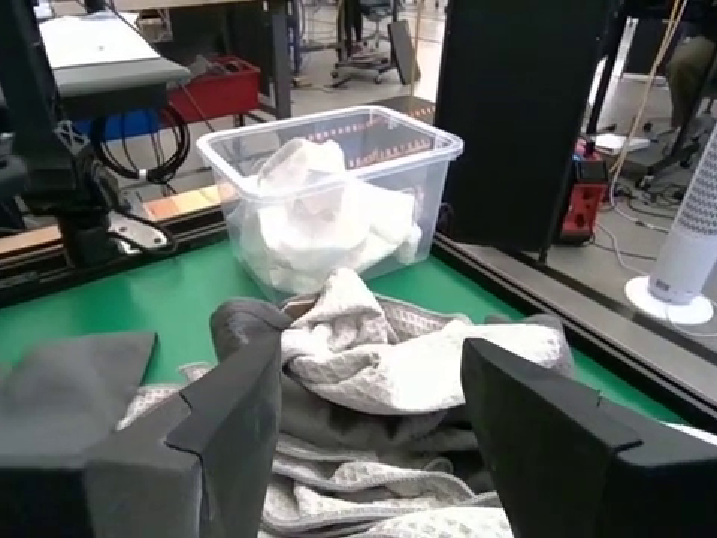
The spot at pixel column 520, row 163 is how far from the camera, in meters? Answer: 1.98 metres.
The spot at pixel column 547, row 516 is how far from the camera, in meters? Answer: 0.08 metres.
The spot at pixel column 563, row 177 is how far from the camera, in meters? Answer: 2.00 metres.
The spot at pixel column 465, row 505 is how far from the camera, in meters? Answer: 0.24 metres.
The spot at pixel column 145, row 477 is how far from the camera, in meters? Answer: 0.05 metres.
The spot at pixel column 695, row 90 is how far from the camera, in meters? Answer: 2.79 metres.
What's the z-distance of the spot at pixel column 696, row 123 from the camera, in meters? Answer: 2.95 metres.
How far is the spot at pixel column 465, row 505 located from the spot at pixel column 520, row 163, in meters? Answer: 1.91 metres.
